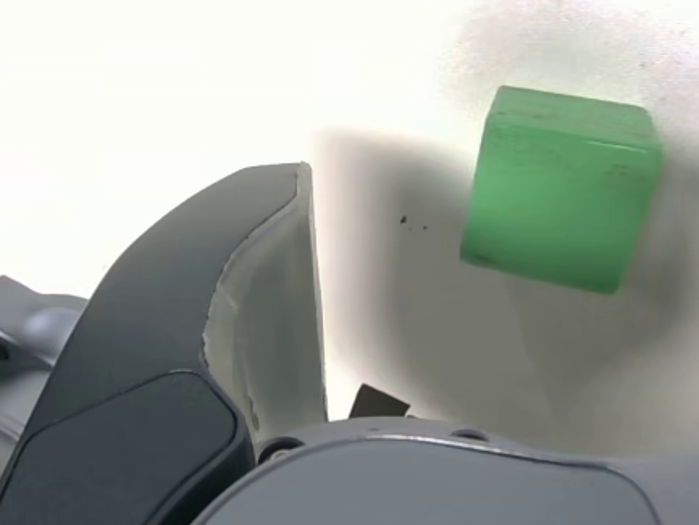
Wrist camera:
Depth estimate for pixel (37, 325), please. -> The distance from the camera to pixel (37, 325) is 26.6 centimetres.
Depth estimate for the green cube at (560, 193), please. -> The distance from the camera to the green cube at (560, 193) is 15.3 centimetres.
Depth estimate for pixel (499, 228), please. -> The distance from the camera to pixel (499, 228) is 16.1 centimetres.
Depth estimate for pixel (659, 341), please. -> The distance from the camera to pixel (659, 341) is 20.7 centimetres.
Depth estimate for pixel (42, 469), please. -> The distance from the camera to pixel (42, 469) is 6.6 centimetres.
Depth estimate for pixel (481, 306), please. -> The distance from the camera to pixel (481, 306) is 21.9 centimetres.
